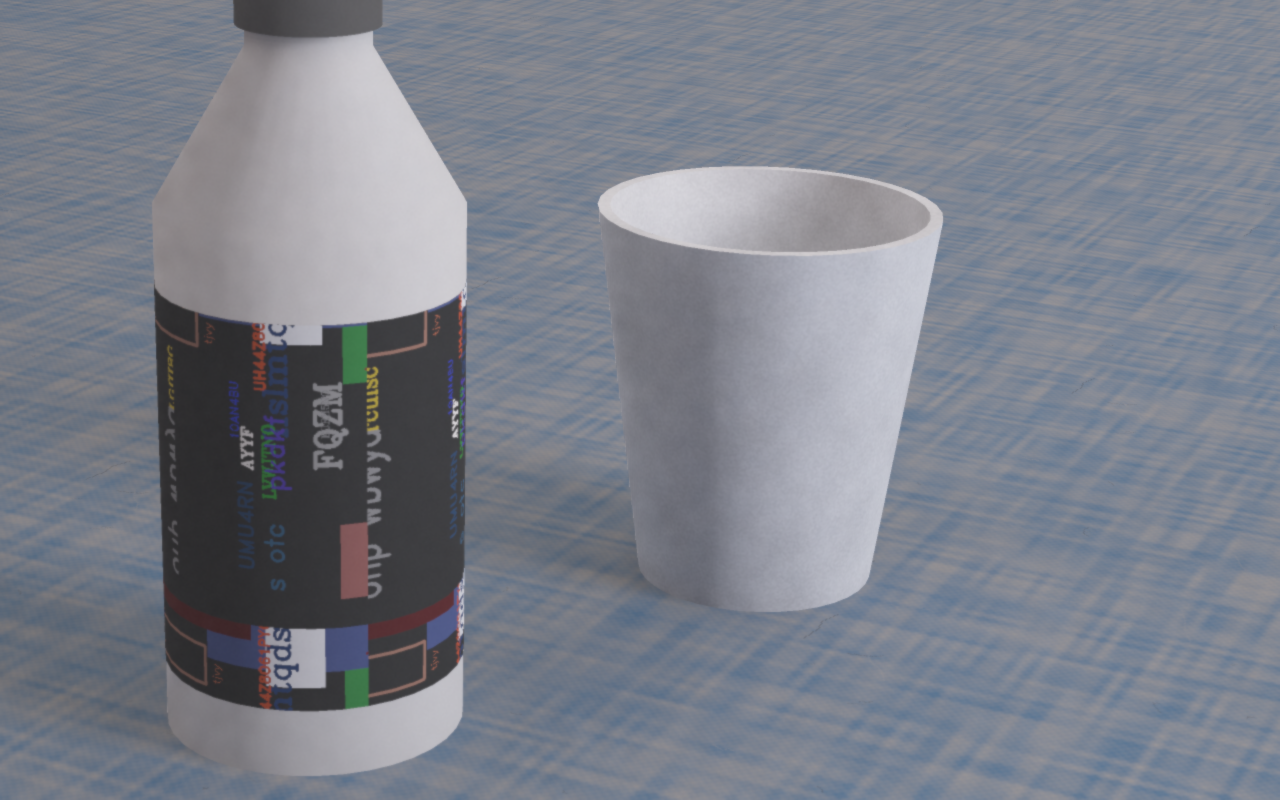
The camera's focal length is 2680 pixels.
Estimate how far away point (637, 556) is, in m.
0.682
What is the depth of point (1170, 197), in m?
1.047
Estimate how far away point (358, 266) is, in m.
0.529
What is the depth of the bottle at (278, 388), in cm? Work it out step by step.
Physical size ≈ 6.3 cm
Endpoints: (157, 388), (465, 388)
Size in the image = 465 − 157 = 308 px
Depth = focal length × physical size / size in the image = 2680 × 6.3 / 308 = 54.8 cm
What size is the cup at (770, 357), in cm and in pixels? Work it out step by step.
Physical size ≈ 11.6 cm
Endpoints: (770, 167), (770, 611)
Size in the image = 611 − 167 = 444 px
